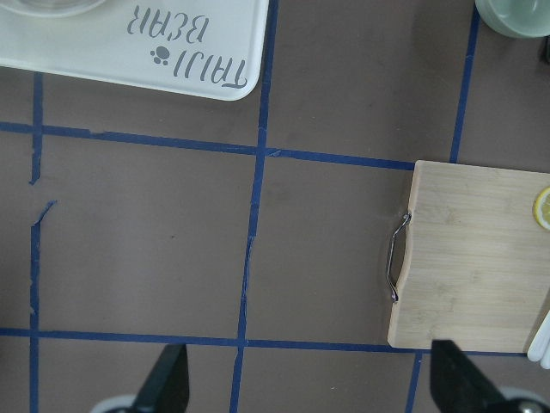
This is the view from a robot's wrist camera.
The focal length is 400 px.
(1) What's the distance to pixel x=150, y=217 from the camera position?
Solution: Around 18.1 inches
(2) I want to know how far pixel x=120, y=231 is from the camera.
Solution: Around 18.0 inches
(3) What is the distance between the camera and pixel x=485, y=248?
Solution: Around 19.4 inches
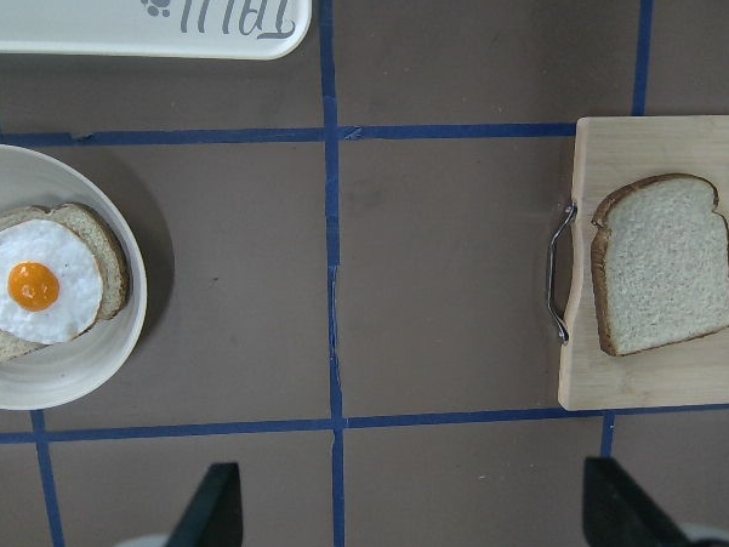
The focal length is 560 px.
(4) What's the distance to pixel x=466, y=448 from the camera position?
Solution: Around 19.2 inches
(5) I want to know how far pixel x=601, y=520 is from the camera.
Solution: Around 5.3 inches
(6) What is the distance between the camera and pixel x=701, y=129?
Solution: Around 16.7 inches
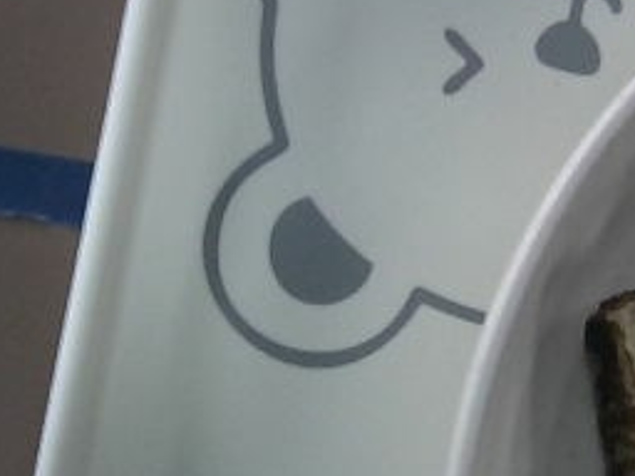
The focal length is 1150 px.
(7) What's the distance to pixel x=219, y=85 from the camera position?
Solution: Around 6.9 inches
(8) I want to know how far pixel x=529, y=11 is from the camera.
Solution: Around 7.5 inches
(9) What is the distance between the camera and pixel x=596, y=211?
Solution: Around 7.1 inches
